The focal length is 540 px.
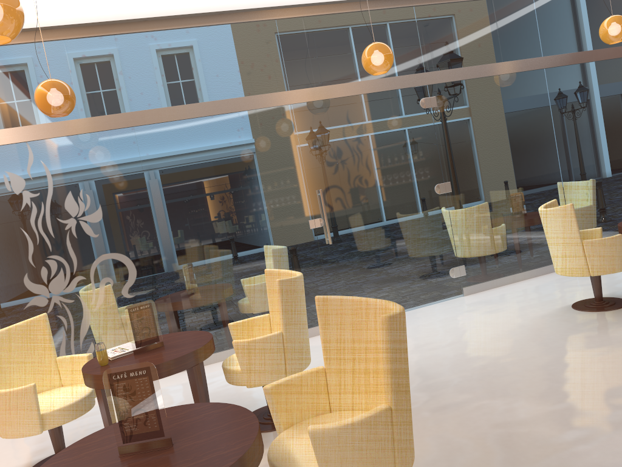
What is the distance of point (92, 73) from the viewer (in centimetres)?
519

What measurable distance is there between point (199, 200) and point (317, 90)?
1.75 m

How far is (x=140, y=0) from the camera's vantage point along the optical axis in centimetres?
522

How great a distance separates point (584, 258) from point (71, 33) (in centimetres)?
515

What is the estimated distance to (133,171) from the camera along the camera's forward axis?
209 inches

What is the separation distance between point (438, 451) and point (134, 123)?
407 centimetres

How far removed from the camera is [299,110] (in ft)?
19.0

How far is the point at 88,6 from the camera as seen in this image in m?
5.09

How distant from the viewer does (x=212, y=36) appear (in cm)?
551

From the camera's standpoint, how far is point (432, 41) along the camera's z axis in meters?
6.21

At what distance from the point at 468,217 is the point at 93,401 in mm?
4488

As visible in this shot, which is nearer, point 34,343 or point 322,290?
point 34,343

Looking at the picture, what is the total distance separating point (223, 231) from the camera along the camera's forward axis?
5569 millimetres

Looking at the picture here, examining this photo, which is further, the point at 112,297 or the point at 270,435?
the point at 112,297

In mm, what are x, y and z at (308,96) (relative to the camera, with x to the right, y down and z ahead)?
(-29, -1466, 5790)

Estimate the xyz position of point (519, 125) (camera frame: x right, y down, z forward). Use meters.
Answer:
(2.53, -1.31, 6.55)

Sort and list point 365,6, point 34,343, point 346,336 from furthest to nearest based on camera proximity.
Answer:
point 365,6 > point 34,343 > point 346,336

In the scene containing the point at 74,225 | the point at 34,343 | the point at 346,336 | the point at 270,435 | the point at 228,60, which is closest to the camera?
the point at 346,336

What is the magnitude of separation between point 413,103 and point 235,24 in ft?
7.02

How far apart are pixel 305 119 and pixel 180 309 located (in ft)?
7.85

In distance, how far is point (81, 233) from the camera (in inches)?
204

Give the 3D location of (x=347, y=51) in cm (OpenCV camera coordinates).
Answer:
(40, -200, 592)
